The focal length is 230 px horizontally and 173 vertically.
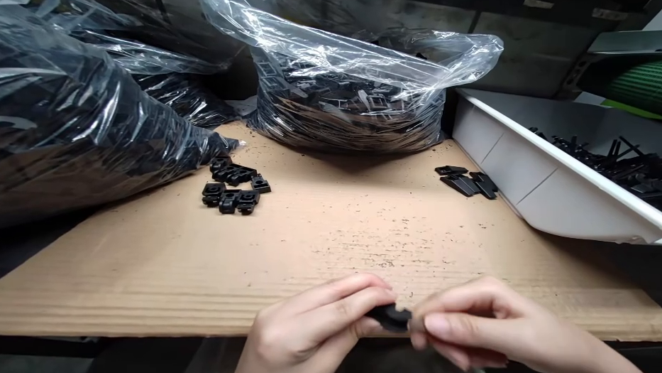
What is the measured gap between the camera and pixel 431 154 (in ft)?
1.319

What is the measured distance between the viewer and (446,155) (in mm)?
401

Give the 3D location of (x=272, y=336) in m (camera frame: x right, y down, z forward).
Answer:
(-0.028, 0.100, 0.117)

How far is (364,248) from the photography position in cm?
22.7

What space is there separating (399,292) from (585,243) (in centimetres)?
24.7

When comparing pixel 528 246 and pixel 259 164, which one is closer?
pixel 528 246

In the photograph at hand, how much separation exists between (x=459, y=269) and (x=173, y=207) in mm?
312

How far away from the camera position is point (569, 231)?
19.7 cm

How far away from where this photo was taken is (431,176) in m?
0.337

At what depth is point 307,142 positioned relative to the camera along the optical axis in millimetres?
347

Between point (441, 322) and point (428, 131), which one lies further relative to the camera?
point (428, 131)

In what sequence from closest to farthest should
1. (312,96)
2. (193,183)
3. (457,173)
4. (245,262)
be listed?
(245,262)
(312,96)
(193,183)
(457,173)

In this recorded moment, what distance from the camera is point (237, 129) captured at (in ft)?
1.446

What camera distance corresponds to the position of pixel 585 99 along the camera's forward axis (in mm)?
459

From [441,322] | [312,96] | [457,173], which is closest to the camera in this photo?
[441,322]

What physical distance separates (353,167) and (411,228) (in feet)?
0.525

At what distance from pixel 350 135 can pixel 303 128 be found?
73 mm

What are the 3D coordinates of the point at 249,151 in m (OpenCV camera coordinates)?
(-0.126, -0.074, 0.379)

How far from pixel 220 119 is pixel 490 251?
0.504 m

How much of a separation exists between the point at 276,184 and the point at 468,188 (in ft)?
0.891

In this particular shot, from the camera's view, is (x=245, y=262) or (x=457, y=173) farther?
(x=457, y=173)

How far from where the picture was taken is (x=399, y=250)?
22.3cm

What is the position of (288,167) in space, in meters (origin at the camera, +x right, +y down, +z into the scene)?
(-0.060, -0.036, 0.344)
